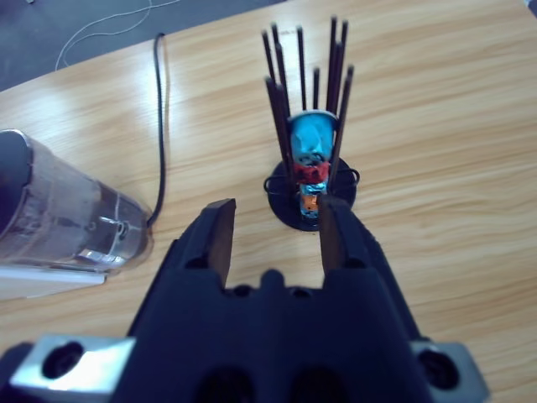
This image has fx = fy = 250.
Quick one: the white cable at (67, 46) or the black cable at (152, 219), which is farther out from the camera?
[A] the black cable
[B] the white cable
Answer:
[B]
